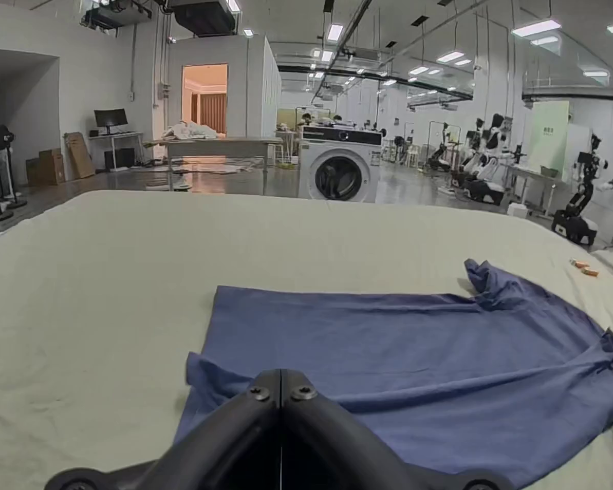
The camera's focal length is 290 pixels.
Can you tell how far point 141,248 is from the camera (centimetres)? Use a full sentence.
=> Looking through the camera, point 141,248 is about 54 cm away.
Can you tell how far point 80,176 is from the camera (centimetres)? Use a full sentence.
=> Looking through the camera, point 80,176 is about 406 cm away.
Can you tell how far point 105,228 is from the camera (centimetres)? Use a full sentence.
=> Looking through the camera, point 105,228 is about 62 cm away.
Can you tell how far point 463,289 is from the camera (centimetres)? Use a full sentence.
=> Looking through the camera, point 463,289 is about 50 cm away.
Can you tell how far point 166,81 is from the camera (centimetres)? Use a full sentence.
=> Looking through the camera, point 166,81 is about 562 cm away.
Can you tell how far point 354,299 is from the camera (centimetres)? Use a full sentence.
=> Looking through the camera, point 354,299 is about 43 cm away.
